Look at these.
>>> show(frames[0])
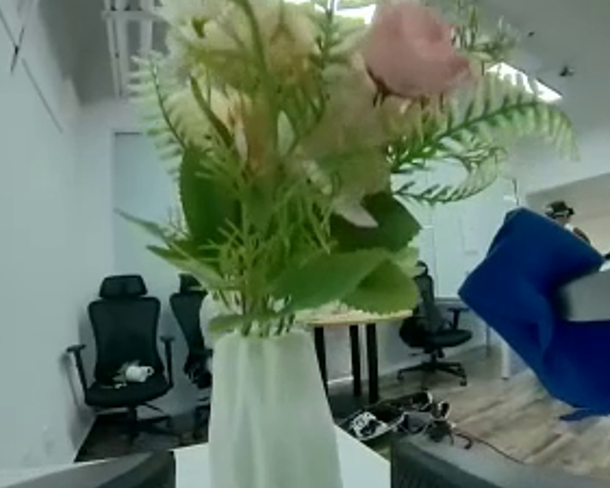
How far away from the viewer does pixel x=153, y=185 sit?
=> 243 centimetres.
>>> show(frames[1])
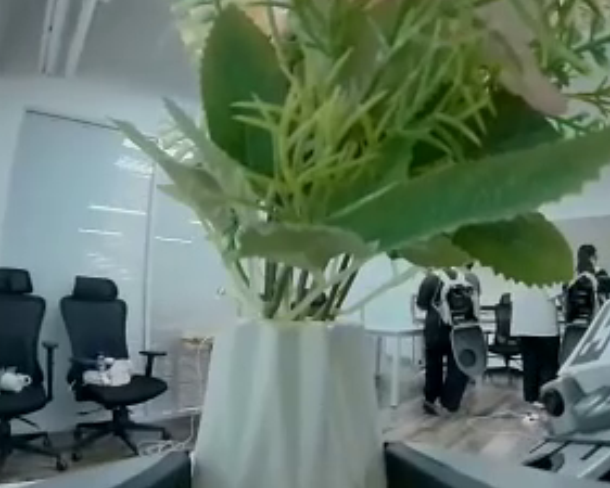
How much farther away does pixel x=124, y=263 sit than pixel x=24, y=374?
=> 80 centimetres.
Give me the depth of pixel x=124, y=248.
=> 227 centimetres.
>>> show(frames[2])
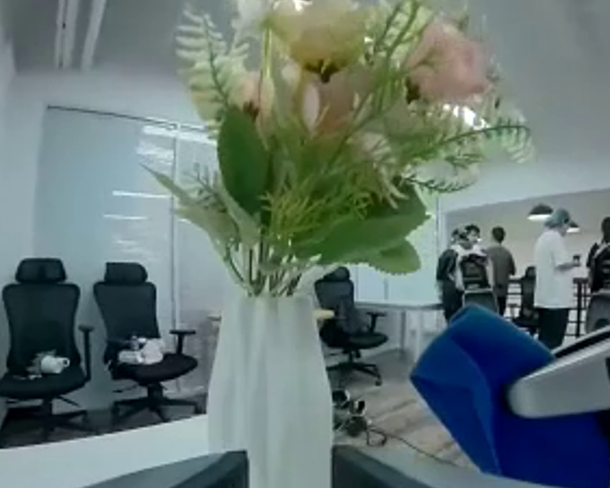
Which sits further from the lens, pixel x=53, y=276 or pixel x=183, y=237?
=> Pixel x=183, y=237.
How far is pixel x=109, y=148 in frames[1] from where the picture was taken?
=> 227 centimetres.
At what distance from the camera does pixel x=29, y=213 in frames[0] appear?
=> 127 centimetres.
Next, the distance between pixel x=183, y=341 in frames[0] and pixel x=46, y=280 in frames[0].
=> 111 centimetres.
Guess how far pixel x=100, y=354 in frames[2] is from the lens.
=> 199 centimetres.
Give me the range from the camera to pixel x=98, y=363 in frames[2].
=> 196 centimetres.
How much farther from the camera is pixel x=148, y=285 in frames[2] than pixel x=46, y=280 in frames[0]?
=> 87 centimetres.
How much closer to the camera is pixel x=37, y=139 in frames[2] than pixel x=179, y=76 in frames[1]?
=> 79 centimetres.
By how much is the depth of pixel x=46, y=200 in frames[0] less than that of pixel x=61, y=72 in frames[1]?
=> 53 centimetres.
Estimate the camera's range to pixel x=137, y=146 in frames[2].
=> 242 centimetres.
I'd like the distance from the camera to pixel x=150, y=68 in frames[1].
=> 255 centimetres.
